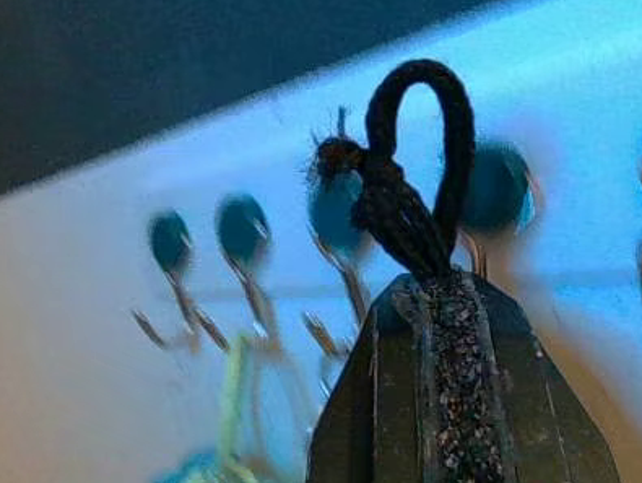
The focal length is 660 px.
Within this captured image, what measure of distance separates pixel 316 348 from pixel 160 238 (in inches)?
2.88

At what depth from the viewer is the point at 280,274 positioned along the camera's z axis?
165mm

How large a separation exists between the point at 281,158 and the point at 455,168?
0.057 meters

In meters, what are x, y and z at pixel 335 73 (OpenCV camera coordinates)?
(0.004, -0.038, 0.149)

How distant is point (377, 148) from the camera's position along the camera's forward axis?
108 millimetres

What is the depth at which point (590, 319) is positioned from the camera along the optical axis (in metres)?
0.108

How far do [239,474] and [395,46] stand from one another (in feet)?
0.325

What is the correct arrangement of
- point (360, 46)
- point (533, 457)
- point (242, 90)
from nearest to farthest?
point (533, 457), point (360, 46), point (242, 90)

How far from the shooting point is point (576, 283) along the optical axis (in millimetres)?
109

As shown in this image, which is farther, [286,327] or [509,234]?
[286,327]

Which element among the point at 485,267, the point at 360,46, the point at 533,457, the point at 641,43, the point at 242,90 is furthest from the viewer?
the point at 242,90

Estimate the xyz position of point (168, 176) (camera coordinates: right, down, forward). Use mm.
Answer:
(-46, -20, 202)

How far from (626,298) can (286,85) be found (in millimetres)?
95

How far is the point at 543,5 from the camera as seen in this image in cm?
11.0

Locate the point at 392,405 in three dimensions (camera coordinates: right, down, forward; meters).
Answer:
(0.008, 0.019, 0.077)

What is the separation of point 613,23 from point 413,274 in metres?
0.052

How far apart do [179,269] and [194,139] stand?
0.039 m

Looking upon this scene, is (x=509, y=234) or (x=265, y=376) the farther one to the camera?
(x=265, y=376)

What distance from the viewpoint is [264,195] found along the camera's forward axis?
16.6cm

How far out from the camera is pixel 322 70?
15.3cm

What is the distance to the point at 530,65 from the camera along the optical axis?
0.112 metres

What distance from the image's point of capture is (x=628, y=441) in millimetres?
108

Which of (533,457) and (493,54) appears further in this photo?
(493,54)
